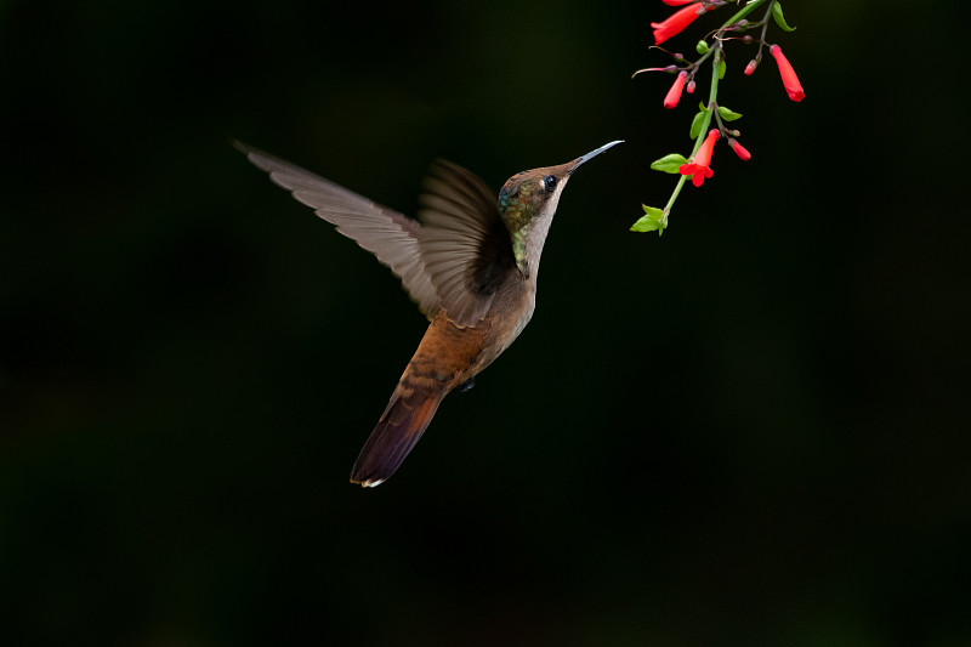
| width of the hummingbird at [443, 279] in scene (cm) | 6.3 |
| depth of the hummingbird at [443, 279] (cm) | 29.3 |
